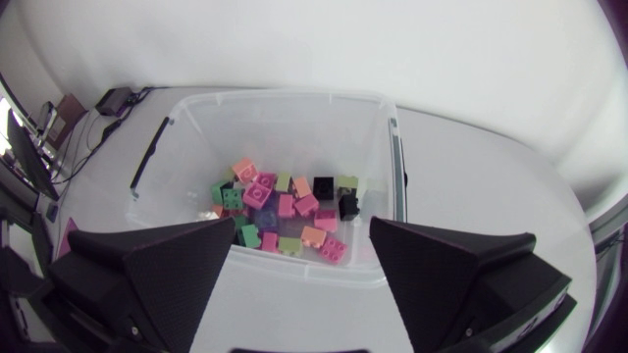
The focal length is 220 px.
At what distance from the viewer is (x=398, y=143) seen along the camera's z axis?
0.205 meters

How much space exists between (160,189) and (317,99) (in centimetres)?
22.4

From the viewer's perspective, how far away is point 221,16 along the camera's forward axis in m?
0.382

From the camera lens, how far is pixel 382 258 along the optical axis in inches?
3.91

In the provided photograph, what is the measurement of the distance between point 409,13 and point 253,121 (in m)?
0.312

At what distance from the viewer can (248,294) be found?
290 millimetres

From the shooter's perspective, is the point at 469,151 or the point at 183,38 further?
the point at 183,38

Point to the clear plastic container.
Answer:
[285,112]

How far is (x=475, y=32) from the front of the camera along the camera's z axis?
0.816 ft

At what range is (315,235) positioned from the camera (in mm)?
300

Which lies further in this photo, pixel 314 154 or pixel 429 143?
pixel 429 143

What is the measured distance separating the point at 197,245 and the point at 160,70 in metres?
0.755

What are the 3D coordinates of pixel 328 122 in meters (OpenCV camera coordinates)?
(0.028, -0.052, 0.265)

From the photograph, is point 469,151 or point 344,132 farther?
point 469,151

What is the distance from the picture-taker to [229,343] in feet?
0.809

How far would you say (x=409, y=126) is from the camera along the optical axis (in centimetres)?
42.0

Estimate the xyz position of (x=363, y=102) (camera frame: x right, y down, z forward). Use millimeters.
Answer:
(64, -69, 232)

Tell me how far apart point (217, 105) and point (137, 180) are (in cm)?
13.8
